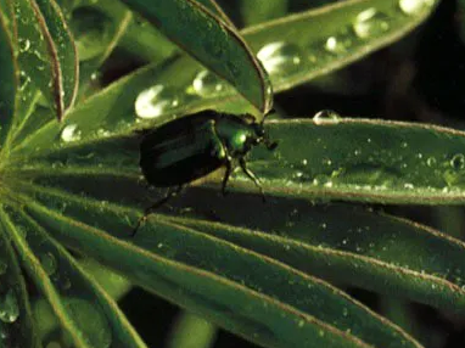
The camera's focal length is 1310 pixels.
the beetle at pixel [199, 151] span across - 0.7 centimetres
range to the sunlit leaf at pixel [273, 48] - 11.4 centimetres
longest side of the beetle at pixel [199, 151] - 1.0 centimetres
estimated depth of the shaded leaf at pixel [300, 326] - 10.0 centimetres
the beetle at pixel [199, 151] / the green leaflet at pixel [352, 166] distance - 1.3 centimetres
